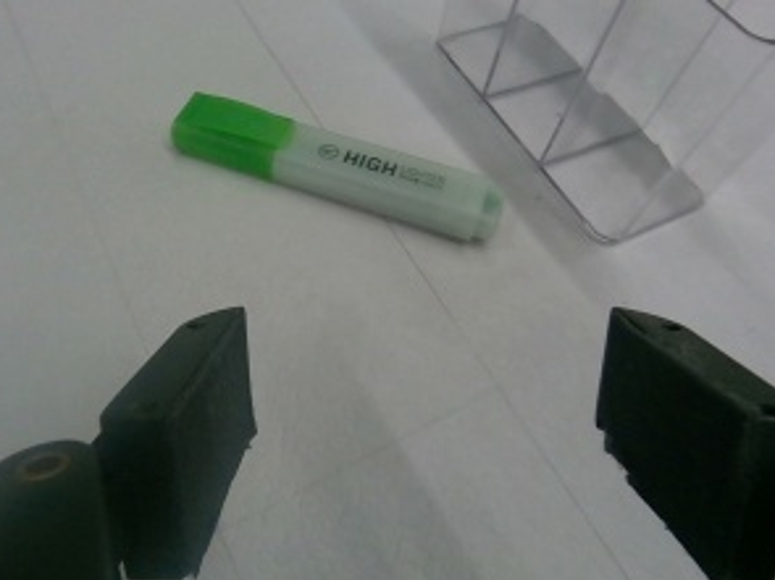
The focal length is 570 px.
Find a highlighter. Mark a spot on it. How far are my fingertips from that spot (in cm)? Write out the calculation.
Where the fingertips would meet: at (419, 347), depth ≈ 11.2 cm
Highlighter: at (337, 164), depth ≈ 20.2 cm
Ahead = object depth − fingertip depth = 20.2 − 11.2 = 9.0 cm
Right of the fingertips ≈ -2.2 cm
Down from the fingertips ≈ -6.0 cm
Total distance = √(ahead² + right² + down²) = √(9.0² + (-2.2)² + (-6.0)²) = 11.0 cm
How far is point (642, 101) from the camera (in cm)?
18.6
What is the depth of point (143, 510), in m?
0.069
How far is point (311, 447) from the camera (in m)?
0.167
